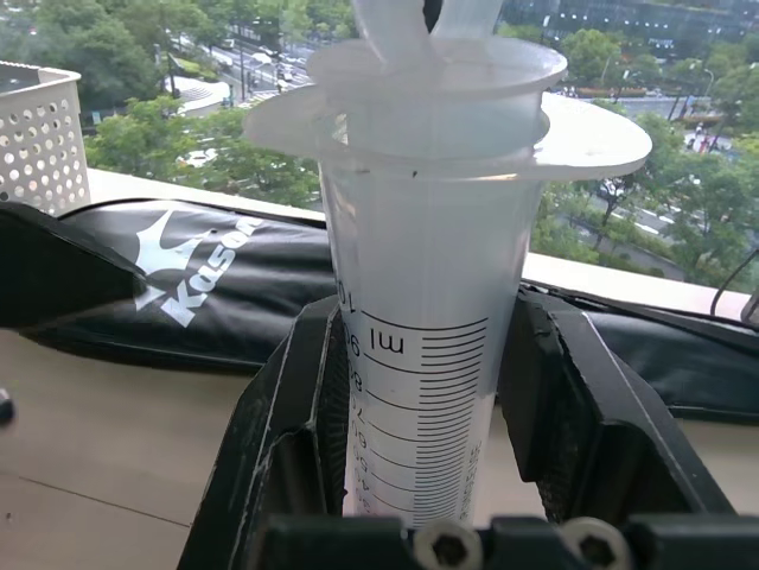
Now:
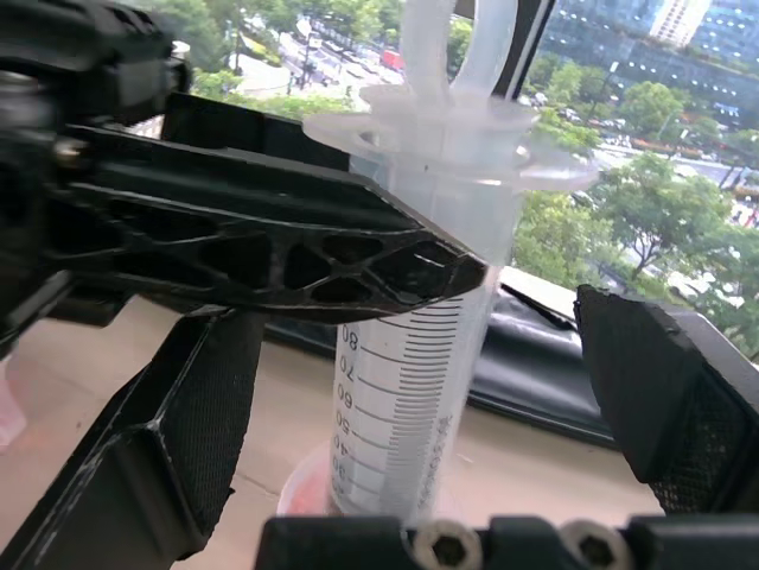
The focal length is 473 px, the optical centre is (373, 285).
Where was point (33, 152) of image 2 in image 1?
out of view
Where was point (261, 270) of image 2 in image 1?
moved
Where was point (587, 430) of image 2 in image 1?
hidden
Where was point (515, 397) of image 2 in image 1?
hidden
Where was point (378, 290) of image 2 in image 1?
moved
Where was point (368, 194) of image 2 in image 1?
moved
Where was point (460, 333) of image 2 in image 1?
moved
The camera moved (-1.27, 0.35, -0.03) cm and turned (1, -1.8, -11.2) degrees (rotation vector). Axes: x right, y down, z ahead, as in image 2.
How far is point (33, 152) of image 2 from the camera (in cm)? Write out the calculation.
Match in image 1: out of view, so can't triangulate
Depth ≈ 6.4 cm
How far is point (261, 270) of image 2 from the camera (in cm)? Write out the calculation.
Match in image 1: it moved, so can't triangulate
Depth ≈ 7.7 cm
